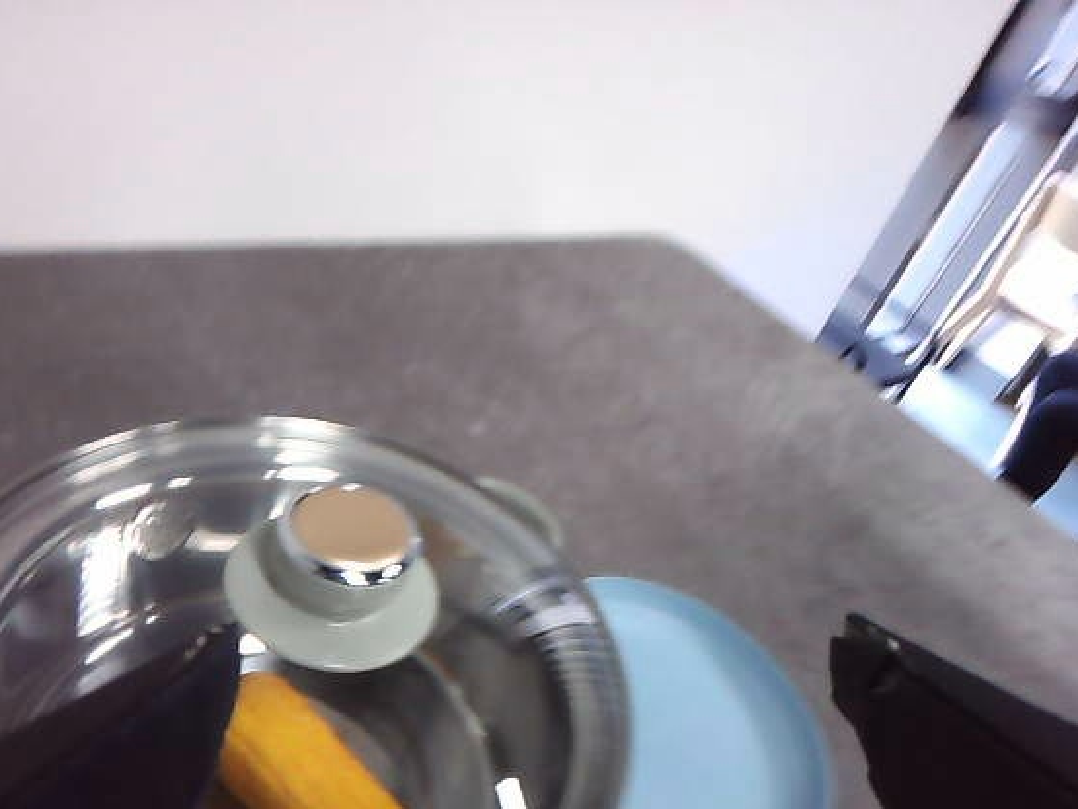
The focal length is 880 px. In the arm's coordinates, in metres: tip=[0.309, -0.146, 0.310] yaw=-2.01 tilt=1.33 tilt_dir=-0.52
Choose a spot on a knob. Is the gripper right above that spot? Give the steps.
Knob: at (338, 566)
Spot straight below the gripper: below the picture
Gap right in the picture ≈ -0.034 m
Gap up in the picture ≈ 0.117 m
Picture right, in the arm's axes = (cos(yaw), sin(yaw)) = (cos(-2.01), sin(-2.01)) = (-0.425, -0.905)
Picture up, in the arm's axes = (-sin(yaw), cos(yaw)) = (0.905, -0.425)
Move = gap right × picture right + gap up × picture up = -0.034 × (-0.425, -0.905) + 0.117 × (0.905, -0.425) = (0.120, -0.019) m
Goal = tip + move = (0.309, -0.146) + (0.120, -0.019) = (0.429, -0.165) m
Length of the move = √(0.120² + (-0.019)²) = 0.121 m
Lined up (within 0.02 m)? 0.121 ≥ 0.02, so no
